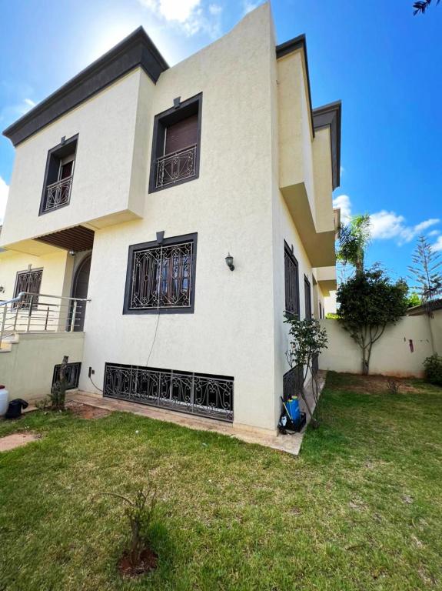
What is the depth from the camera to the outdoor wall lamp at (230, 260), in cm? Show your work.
Opposite edges: (228, 252), (232, 271)
Actual span across the line of sight ≈ 37.1 cm
Apparent span = √((232 − 228)² + (271 − 252)²) = 19 px
Focal length ≈ 240 px
Depth = focal length × actual span / apparent span = 240 × 37.1 / 19 = 468.6 cm
